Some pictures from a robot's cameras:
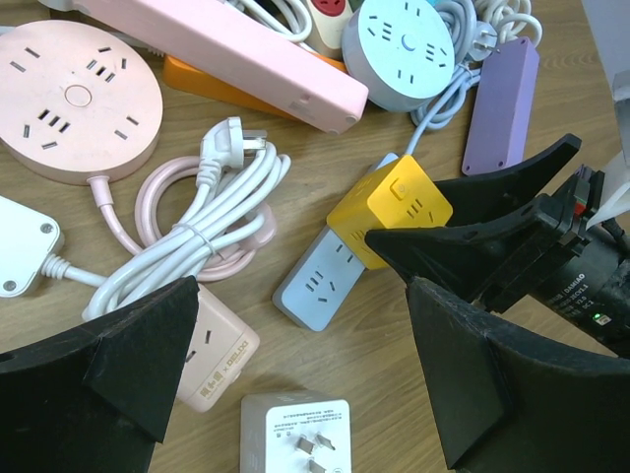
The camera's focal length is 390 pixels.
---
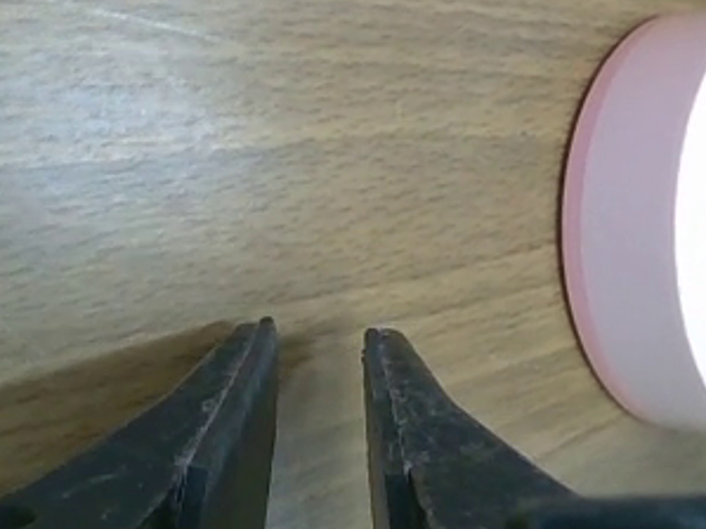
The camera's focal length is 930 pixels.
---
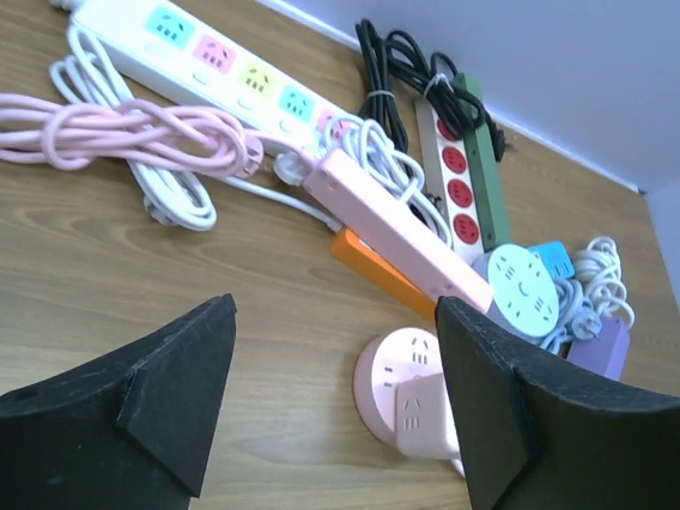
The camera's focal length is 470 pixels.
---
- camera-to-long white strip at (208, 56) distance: 41 centimetres
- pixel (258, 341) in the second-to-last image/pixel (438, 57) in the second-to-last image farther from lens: pixel (438, 57) in the second-to-last image
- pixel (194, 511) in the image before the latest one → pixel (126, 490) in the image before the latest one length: 1 centimetre
